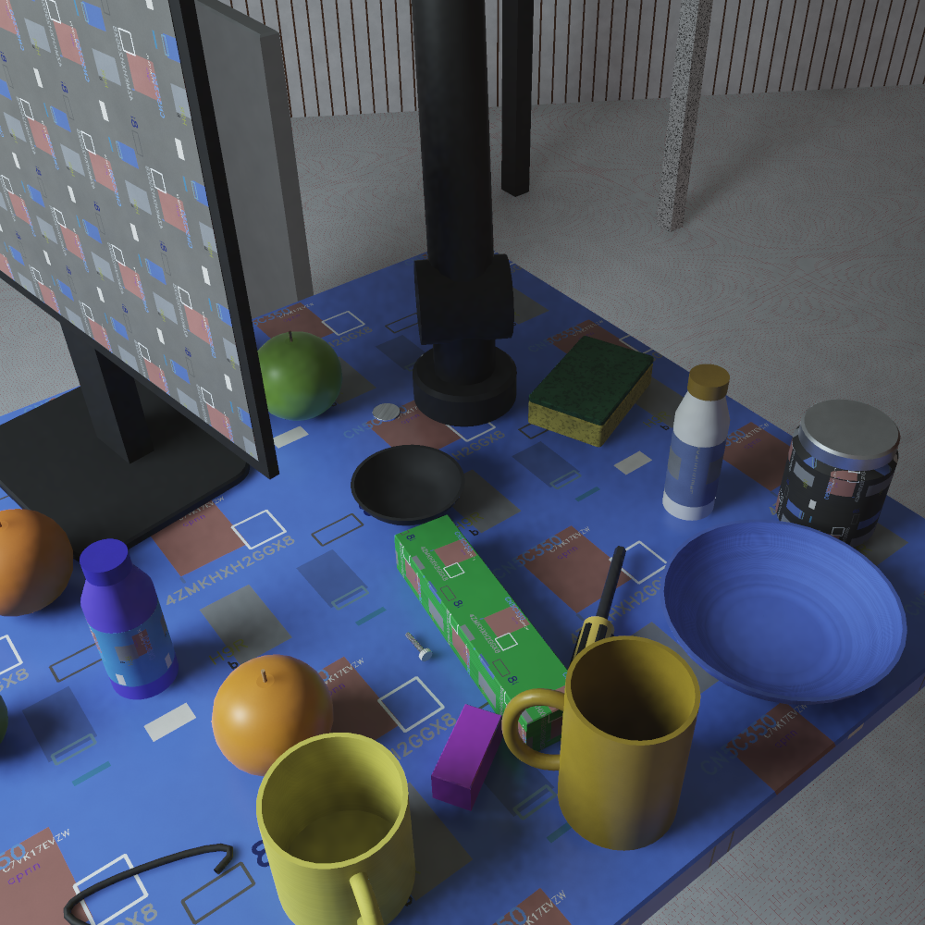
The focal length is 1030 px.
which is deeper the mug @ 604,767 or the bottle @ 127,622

the bottle

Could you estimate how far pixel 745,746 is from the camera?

68.3 centimeters

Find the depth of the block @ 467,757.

65.0 centimeters

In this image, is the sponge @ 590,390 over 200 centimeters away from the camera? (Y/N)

N

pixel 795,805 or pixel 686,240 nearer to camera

pixel 795,805

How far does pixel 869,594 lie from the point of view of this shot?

74.9 centimeters

